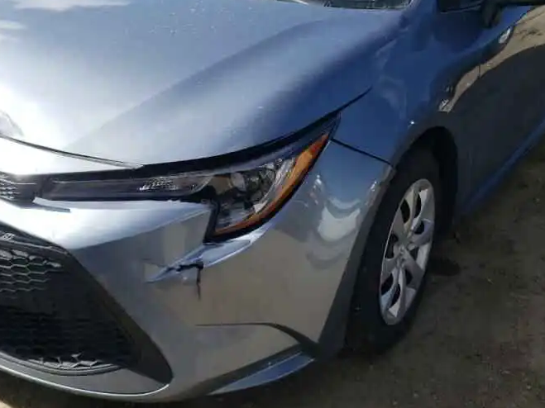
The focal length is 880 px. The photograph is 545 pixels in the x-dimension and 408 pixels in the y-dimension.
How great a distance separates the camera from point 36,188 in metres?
2.24

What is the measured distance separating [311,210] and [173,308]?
1.48 ft

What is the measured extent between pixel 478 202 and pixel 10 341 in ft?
6.38

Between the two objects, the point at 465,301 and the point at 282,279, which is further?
the point at 465,301

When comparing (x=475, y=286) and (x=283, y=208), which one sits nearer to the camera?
(x=283, y=208)

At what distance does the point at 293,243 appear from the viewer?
2.35 m

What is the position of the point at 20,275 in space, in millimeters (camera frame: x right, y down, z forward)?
(-650, 184, 2267)

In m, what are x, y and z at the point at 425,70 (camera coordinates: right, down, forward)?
(0.50, -0.44, 2.87)

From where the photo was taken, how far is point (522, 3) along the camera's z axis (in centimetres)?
332

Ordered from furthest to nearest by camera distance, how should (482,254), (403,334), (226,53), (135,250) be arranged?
(482,254) > (403,334) > (226,53) > (135,250)

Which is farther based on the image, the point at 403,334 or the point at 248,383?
the point at 403,334

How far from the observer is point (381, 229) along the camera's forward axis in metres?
2.66

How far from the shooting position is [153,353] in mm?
2285

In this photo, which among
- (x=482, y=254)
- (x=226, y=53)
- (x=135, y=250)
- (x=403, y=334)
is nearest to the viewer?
(x=135, y=250)

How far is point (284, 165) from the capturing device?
2339 mm

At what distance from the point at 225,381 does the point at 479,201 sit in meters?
1.57

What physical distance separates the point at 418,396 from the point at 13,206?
143 cm

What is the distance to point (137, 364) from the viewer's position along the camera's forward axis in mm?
2320

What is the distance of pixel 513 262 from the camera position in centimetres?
373

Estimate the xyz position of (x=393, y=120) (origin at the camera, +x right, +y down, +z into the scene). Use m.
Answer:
(0.36, -0.25, 2.65)

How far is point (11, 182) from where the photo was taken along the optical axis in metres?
2.25

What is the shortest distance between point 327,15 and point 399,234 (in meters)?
0.76

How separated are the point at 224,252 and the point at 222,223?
75 mm
